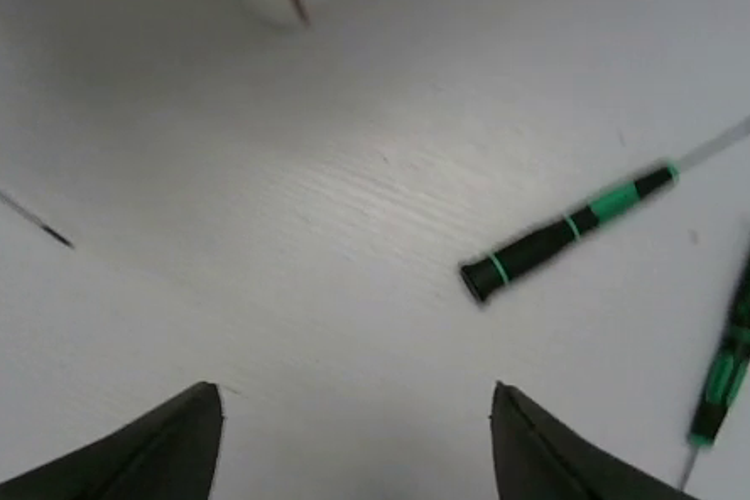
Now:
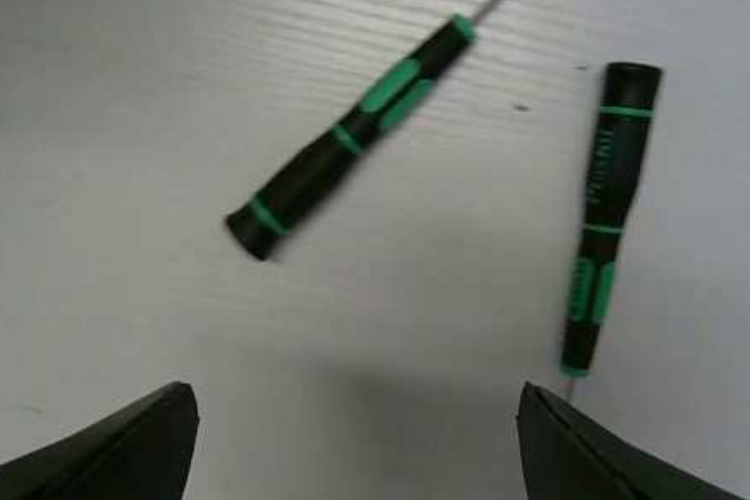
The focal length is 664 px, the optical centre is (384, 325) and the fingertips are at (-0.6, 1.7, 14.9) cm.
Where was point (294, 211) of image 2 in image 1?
[517, 270]
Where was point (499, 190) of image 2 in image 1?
[668, 292]
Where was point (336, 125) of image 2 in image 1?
[568, 217]
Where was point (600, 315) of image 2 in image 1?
[730, 401]
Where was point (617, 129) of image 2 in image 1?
out of view
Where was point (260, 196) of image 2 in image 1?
[497, 254]
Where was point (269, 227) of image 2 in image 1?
[500, 274]
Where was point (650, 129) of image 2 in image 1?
out of view
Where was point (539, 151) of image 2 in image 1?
[703, 271]
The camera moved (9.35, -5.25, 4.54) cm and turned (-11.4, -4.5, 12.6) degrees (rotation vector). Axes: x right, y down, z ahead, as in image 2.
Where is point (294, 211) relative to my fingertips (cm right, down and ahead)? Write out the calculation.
Same point in image 1: (517, 270)
Lens distortion: small
Without the rotation = (517, 270) rotated by (11.4, 4.5, -12.6) degrees = (547, 96)
Disparity in x = 547 − 294 = 253 px
Pixels from centre = 547 − 384 = 163 px
Depth = (focal length × move right − pixels from centre × move ahead) ÷ disparity = (664 × 9.35 − 163 × 4.54) ÷ 253 = (6208.4 − 740.02) ÷ 253 = 5468.38 ÷ 253 = 21.6 cm
Right of the camera = (x − centre x) × depth ÷ focal length = (294 − 384) × 21.6 ÷ 664 = -2.9 cm
Down from the camera = (y − centre y) × depth ÷ focal length = (211 − 325) × 21.6 ÷ 664 = -3.7 cm
Offset = (right, down, depth) − fingertips = (-2.9, -3.7, 21.6) − (-0.6, 1.7, 14.9) = (-2.3, -5.4, 6.7) cm
If I closed now, would that point be between the fingertips? no
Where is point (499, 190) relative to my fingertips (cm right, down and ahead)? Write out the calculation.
Same point in image 1: (668, 292)
Lens distortion: small
Without the rotation = (668, 292) rotated by (11.4, 4.5, -12.6) degrees = (714, 80)
Disparity in x = 714 − 499 = 215 px
Pixels from centre = 714 − 384 = 330 px
Depth = (focal length × move right − pixels from centre × move ahead) ÷ disparity = (664 × 9.35 − 330 × 4.54) ÷ 215 = (6208.4 − 1498.2) ÷ 215 = 4710.2 ÷ 215 = 21.9 cm
Right of the camera = (x − centre x) × depth ÷ focal length = (499 − 384) × 21.9 ÷ 664 = 3.8 cm
Down from the camera = (y − centre y) × depth ÷ focal length = (190 − 325) × 21.9 ÷ 664 = -4.5 cm
Offset = (right, down, depth) − fingertips = (3.8, -4.5, 21.9) − (-0.6, 1.7, 14.9) = (4.4, -6.2, 7.0) cm
If I closed now, would that point be between the fingertips? no
